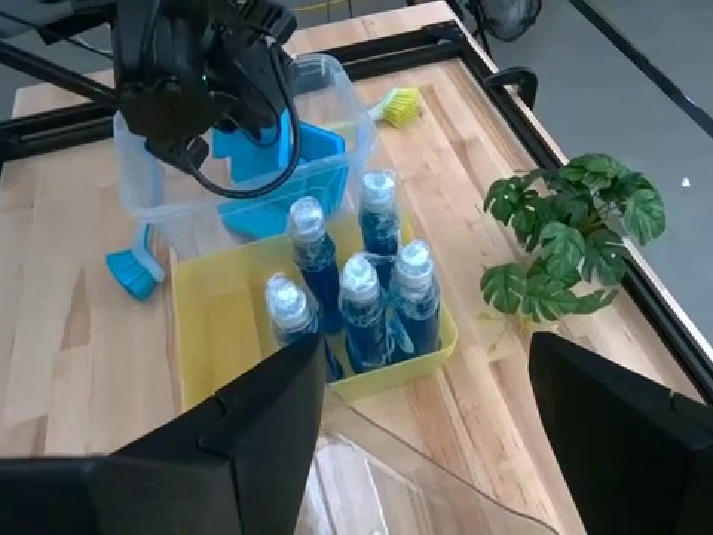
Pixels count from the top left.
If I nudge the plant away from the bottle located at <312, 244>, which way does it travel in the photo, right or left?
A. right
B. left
A

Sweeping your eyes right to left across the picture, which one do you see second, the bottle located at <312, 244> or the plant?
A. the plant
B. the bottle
B

